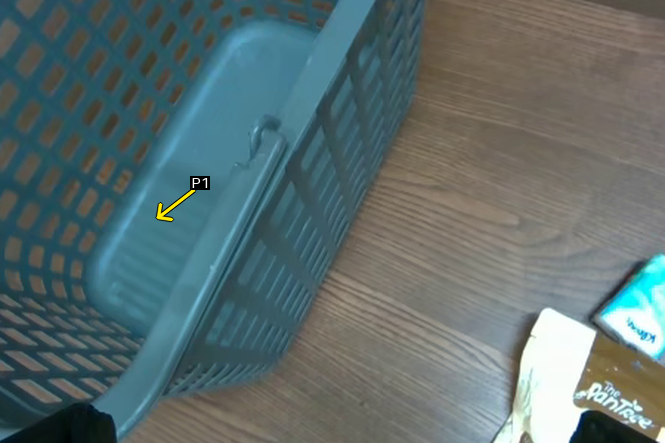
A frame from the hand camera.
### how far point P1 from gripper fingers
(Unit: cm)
Roughly 44.8 centimetres.

